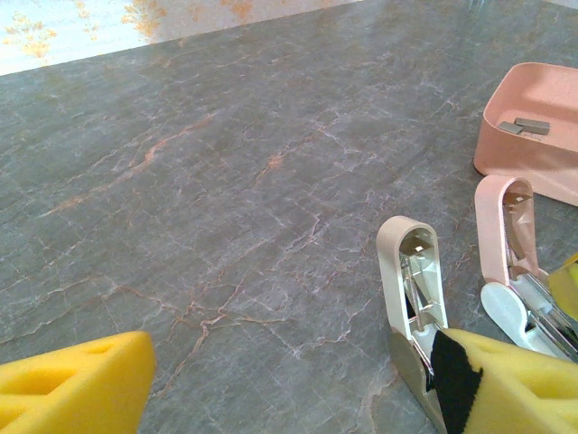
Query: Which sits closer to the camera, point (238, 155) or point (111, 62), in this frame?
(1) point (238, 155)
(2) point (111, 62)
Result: (1) point (238, 155)
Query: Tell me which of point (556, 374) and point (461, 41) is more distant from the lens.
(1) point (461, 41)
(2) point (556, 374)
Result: (1) point (461, 41)
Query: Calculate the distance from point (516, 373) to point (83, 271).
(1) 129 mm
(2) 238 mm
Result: (2) 238 mm
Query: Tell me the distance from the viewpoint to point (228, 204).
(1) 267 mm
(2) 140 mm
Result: (1) 267 mm
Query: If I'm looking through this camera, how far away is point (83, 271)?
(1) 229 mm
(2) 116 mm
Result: (1) 229 mm
